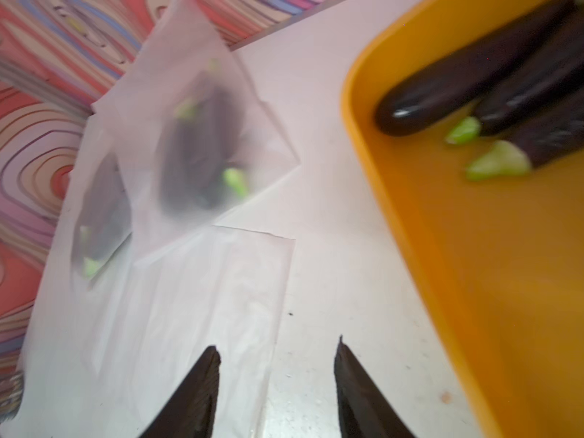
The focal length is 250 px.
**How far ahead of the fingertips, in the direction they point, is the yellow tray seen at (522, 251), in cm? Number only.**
8.0

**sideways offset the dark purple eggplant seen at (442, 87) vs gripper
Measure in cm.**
right: 12.7

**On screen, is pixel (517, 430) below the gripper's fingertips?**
yes

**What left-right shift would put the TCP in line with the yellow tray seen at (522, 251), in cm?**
right: 16.6

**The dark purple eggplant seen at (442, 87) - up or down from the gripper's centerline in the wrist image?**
up

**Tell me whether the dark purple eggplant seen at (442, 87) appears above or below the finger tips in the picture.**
above

